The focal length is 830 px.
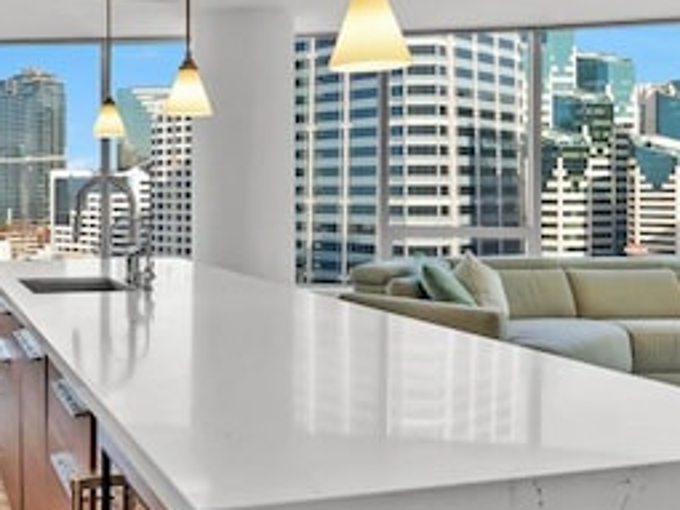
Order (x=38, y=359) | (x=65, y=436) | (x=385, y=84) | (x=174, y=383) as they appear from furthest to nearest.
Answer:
(x=385, y=84)
(x=38, y=359)
(x=65, y=436)
(x=174, y=383)

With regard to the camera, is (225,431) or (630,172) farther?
(630,172)

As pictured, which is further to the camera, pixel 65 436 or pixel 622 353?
pixel 622 353

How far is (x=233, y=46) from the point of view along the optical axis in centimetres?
556

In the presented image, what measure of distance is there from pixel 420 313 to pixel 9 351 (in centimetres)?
240

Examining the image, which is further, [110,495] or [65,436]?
[65,436]

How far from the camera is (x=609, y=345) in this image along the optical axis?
520 centimetres

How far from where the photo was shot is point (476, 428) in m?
1.32

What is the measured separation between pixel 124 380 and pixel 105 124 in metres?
2.64

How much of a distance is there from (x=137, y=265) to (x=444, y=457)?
1.90 metres

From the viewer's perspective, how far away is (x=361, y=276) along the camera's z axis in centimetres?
515

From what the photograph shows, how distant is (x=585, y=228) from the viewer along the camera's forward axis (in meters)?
7.18

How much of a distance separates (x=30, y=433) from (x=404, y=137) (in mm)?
5196

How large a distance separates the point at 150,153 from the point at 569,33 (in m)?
3.46

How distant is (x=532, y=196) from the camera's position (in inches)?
280

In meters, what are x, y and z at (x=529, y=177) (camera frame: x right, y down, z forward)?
(1.42, -0.63, 7.12)

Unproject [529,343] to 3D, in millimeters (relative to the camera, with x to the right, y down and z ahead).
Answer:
(978, 471, 5010)

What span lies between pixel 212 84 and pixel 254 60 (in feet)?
1.11

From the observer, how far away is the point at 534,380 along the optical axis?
166cm

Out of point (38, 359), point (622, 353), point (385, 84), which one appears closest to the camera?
point (38, 359)

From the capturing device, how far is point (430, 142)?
23.1 ft

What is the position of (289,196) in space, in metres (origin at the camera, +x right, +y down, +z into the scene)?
(-0.38, -0.41, 5.81)

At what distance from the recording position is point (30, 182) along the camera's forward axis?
6.70 meters
